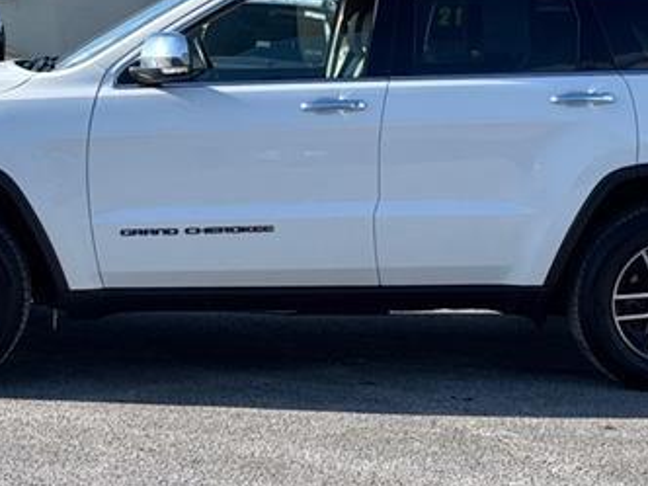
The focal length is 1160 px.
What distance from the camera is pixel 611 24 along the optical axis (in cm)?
519

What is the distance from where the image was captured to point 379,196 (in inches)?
198

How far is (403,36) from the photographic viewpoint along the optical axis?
5115mm

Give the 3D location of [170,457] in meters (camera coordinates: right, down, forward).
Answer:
(-0.59, 0.82, 4.47)

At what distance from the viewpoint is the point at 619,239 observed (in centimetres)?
517

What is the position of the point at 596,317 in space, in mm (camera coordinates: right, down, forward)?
(1217, 331, 5214)

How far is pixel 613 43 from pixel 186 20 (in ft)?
6.22

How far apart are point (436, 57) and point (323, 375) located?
1.58 meters

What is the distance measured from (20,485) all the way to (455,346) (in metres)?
2.58

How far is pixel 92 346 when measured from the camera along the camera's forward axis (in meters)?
5.99

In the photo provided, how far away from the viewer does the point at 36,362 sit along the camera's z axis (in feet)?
18.7

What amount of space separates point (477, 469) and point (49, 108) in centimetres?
234

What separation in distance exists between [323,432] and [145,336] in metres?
1.72

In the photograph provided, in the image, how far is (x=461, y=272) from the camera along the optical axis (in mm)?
5142

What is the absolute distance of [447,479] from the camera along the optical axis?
4269 millimetres

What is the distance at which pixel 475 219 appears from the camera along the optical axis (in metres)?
5.06

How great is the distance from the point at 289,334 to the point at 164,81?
1.79 meters

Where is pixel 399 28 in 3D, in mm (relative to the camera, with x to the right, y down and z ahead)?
(332, -949, 5126)
